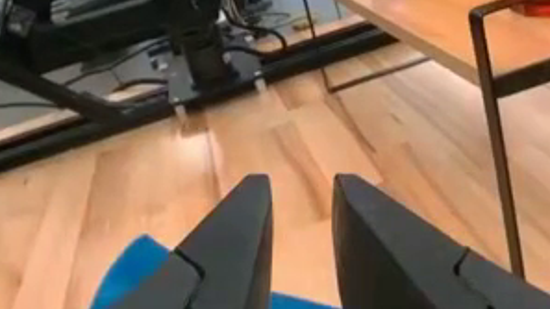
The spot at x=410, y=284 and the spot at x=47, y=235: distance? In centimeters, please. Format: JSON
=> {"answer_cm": 53.4}
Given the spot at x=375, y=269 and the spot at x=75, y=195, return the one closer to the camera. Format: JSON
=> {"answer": "spot at x=375, y=269"}
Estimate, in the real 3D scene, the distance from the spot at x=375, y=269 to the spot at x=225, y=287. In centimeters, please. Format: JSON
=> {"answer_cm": 2.2}
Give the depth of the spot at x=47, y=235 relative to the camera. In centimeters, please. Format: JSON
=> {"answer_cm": 54.9}
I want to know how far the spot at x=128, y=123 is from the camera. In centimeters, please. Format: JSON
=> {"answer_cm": 76.0}
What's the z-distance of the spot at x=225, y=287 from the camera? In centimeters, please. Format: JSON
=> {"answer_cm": 6.7}
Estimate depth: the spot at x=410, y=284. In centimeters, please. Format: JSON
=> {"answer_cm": 6.8}
